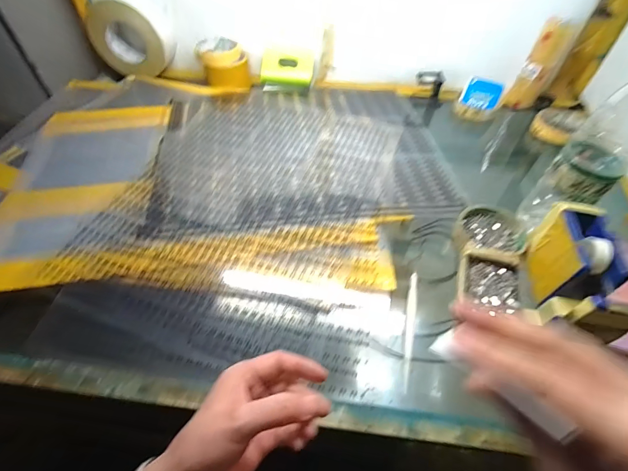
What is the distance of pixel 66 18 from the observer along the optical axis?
2.700 ft

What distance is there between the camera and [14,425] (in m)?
0.887

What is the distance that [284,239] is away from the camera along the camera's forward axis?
41.0 centimetres

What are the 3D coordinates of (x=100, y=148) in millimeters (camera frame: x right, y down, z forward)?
(-341, -139, 527)

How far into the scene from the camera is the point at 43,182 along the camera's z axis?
1.595 ft

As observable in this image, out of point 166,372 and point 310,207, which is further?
point 310,207

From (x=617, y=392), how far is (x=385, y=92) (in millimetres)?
660

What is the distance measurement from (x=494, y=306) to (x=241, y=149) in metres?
0.421

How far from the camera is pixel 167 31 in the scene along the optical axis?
25.62 inches

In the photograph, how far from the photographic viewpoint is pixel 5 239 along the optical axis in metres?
0.403

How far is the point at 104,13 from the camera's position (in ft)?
2.099

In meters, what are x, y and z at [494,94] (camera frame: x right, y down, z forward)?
(0.333, -0.260, 0.610)

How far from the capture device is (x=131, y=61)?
0.664m

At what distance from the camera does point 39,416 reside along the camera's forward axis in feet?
3.056

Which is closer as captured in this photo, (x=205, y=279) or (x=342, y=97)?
(x=205, y=279)

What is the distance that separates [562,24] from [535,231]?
1.334ft

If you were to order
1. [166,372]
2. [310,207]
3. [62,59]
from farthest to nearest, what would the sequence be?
[62,59]
[310,207]
[166,372]

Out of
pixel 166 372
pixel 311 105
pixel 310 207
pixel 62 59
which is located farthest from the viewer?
pixel 62 59

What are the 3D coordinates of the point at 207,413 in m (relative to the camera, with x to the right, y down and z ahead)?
(-0.076, 0.127, 0.235)

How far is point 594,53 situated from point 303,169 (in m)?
0.613

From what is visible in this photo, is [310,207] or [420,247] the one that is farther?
[420,247]

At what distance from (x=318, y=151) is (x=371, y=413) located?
0.380 metres

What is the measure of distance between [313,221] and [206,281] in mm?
151
